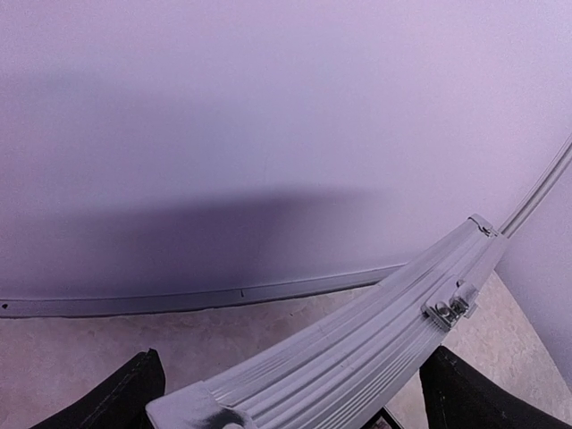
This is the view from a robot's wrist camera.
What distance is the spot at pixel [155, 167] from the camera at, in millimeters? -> 216 mm.
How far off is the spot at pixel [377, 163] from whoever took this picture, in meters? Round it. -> 0.30 m.
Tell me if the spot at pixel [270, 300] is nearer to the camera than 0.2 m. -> No.
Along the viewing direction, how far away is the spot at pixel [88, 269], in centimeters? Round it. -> 26 cm.
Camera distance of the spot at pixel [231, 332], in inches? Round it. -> 12 in.
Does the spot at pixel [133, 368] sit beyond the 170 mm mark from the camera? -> No.
